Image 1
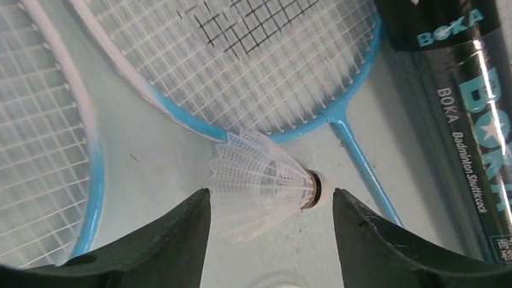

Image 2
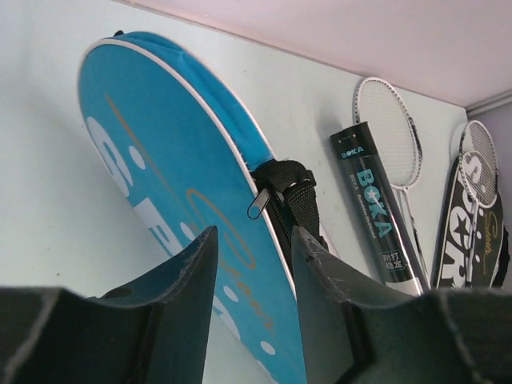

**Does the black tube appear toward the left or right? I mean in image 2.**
Right.

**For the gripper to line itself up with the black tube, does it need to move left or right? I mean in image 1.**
Right.

